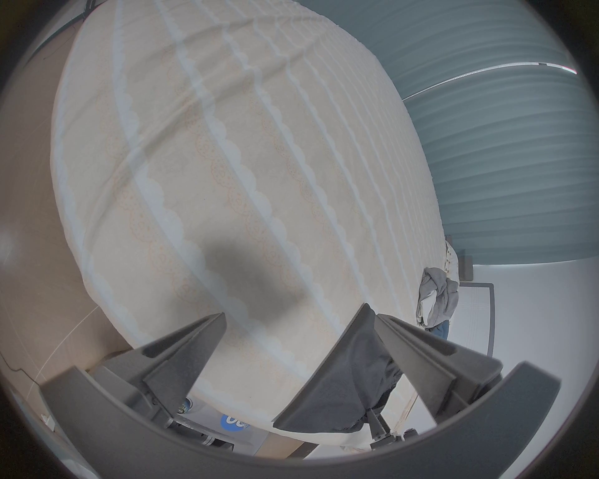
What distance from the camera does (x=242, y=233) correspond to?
0.14 meters

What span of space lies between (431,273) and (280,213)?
624mm

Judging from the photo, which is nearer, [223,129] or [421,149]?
[223,129]

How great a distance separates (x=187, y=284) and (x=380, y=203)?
328mm

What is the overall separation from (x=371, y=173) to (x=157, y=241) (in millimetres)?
336

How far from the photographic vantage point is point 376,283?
0.888 feet

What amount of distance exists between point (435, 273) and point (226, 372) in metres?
0.68

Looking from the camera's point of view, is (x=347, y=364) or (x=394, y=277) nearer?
(x=347, y=364)

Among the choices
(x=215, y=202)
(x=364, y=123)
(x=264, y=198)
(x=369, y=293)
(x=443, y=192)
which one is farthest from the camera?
(x=443, y=192)

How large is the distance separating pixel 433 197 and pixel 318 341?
3.722ft

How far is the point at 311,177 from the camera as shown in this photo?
19.1 cm

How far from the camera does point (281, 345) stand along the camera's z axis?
15.2 cm

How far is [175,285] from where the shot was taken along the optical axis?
102 mm

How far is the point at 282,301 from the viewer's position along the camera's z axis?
157mm

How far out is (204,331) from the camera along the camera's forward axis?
0.223 feet

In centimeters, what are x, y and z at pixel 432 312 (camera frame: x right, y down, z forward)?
(45.3, 24.6, 42.1)

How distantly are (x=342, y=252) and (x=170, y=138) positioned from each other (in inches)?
8.91

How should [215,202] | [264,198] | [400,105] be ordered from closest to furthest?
1. [215,202]
2. [264,198]
3. [400,105]

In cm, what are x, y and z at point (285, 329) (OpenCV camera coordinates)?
(-1.4, 9.4, 15.7)

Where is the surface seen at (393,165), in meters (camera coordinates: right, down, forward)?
(0.255, -0.200, 0.373)

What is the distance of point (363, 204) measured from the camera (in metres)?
0.26

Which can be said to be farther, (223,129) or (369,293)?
(369,293)

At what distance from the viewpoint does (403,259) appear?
362 millimetres
